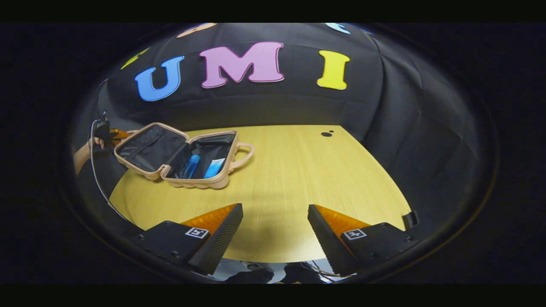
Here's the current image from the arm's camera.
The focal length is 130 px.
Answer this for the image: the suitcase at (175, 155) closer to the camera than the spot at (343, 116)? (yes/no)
Yes.

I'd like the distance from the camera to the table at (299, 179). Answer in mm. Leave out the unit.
365

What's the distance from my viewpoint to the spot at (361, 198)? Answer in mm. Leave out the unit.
286

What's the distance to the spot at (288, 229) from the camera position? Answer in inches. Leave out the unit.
9.6

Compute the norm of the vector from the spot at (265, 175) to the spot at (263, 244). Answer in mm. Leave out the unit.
229

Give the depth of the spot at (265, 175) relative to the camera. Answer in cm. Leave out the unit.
38.5

